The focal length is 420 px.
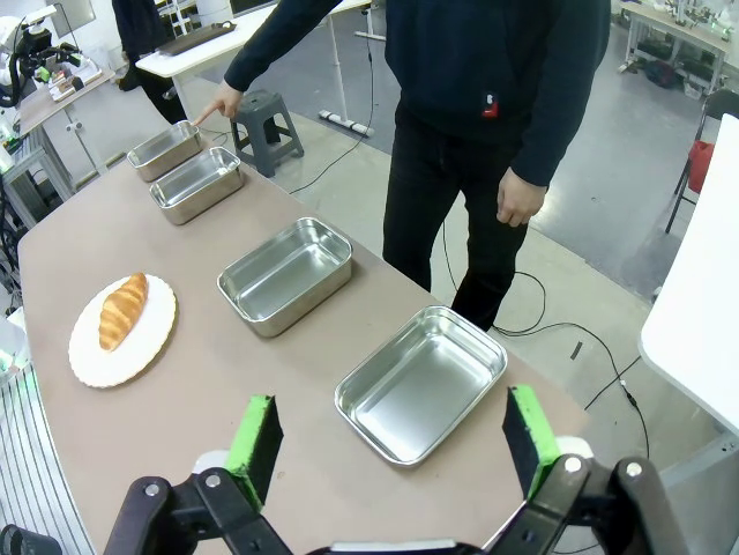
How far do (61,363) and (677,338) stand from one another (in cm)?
99.3

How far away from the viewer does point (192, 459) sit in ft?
1.531

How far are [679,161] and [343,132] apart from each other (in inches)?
87.87

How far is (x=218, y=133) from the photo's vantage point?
2776 millimetres

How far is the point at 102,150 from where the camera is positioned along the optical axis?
2.757 m

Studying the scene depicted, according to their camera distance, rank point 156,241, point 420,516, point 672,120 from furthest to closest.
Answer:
point 672,120 > point 156,241 > point 420,516

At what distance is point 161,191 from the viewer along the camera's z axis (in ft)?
2.605

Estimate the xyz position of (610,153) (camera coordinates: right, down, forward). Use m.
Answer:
(1.453, -0.801, 2.155)

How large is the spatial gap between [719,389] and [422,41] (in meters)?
0.721

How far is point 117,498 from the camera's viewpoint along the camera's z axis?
434 millimetres

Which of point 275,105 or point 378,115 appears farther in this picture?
point 378,115

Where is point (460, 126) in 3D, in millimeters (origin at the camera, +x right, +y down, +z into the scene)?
(172, -304, 748)

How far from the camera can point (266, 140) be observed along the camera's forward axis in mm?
2281

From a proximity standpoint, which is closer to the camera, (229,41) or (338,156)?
(229,41)

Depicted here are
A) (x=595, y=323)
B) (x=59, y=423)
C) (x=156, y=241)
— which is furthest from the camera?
(x=595, y=323)

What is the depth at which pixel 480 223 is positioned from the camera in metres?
1.010

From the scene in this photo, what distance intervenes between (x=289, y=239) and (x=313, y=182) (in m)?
1.756

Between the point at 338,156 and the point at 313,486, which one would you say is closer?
the point at 313,486

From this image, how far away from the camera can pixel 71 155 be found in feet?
8.476

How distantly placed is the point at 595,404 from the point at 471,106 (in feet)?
3.680

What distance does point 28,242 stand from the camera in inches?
32.99

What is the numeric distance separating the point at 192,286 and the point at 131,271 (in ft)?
0.540

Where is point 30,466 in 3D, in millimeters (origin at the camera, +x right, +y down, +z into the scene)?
(-715, 380, 606)
